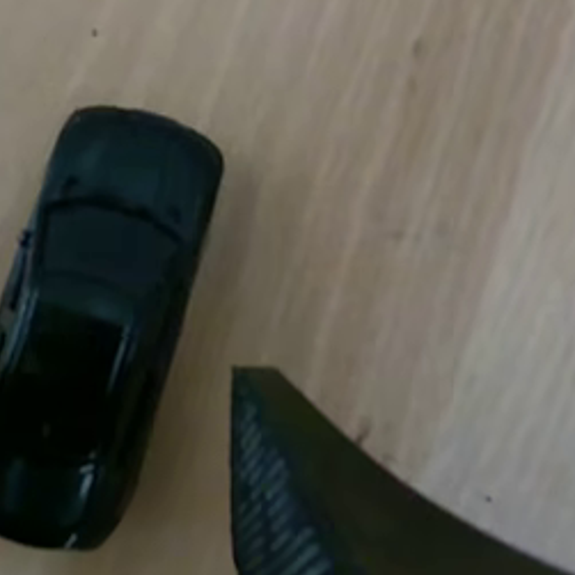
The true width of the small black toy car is 27 millimeters.
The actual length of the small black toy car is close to 68 millimeters.
